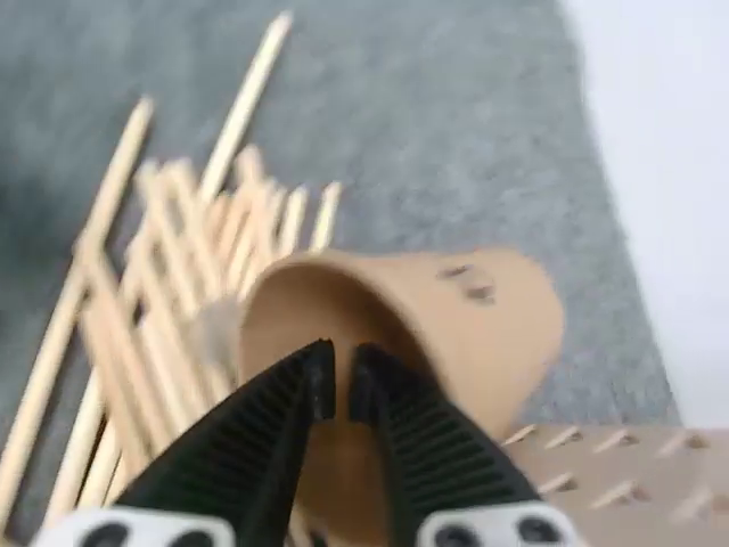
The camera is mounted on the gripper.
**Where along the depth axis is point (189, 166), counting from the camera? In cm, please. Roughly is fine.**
16

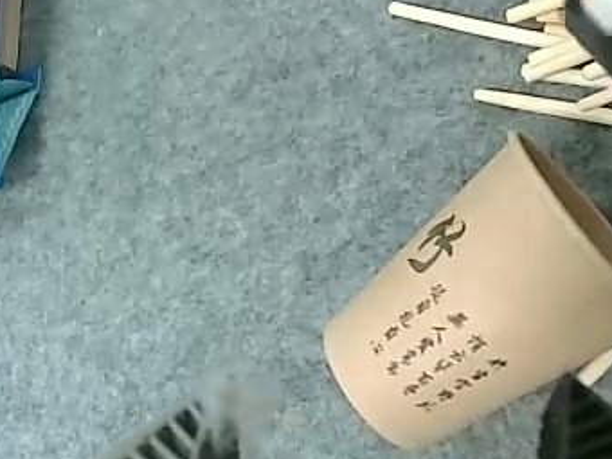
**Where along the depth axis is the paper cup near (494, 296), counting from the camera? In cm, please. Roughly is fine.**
22

